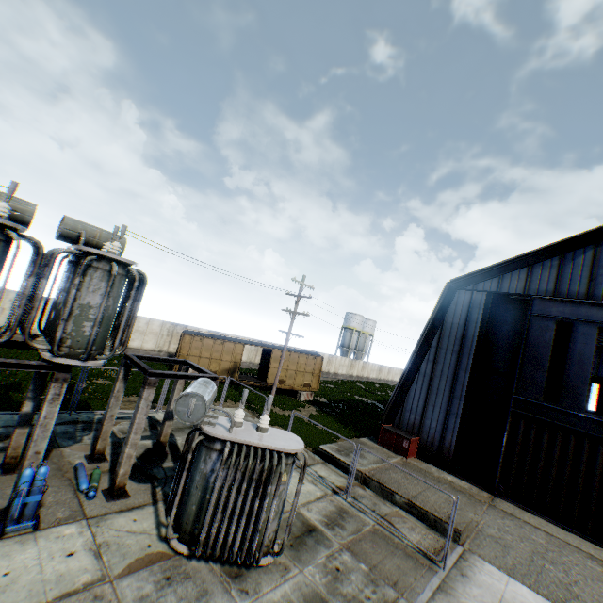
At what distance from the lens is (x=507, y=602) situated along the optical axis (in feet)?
28.4

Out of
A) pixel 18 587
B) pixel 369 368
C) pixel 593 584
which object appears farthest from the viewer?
pixel 369 368

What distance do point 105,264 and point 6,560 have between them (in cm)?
644

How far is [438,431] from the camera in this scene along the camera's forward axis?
58.5 ft

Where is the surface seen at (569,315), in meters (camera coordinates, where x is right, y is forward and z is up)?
(13.49, 15.17, -0.69)

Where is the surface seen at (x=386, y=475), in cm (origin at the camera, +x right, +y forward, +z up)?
(400, 1414, -815)

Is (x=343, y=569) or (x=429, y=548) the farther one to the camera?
(x=429, y=548)

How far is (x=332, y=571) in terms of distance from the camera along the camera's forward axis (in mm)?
8070

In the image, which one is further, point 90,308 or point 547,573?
point 547,573

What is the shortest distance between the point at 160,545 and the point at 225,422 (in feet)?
10.2

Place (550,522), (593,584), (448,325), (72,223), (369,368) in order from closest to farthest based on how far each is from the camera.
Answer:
1. (72,223)
2. (593,584)
3. (550,522)
4. (448,325)
5. (369,368)

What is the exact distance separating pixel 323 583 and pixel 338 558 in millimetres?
1173

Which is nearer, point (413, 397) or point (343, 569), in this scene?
point (343, 569)

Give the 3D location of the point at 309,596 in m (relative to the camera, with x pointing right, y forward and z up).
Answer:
(0.19, 7.11, -6.96)

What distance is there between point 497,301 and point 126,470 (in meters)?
19.7

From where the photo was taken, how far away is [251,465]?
25.4 feet

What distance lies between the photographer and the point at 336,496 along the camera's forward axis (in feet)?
39.6

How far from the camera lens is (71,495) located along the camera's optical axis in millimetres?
8312

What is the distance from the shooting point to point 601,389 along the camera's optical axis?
46.7 meters

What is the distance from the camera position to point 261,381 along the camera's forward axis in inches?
1061

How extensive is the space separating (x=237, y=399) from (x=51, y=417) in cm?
1509

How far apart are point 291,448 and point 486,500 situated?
40.7 feet

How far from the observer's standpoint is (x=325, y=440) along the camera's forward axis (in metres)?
18.4
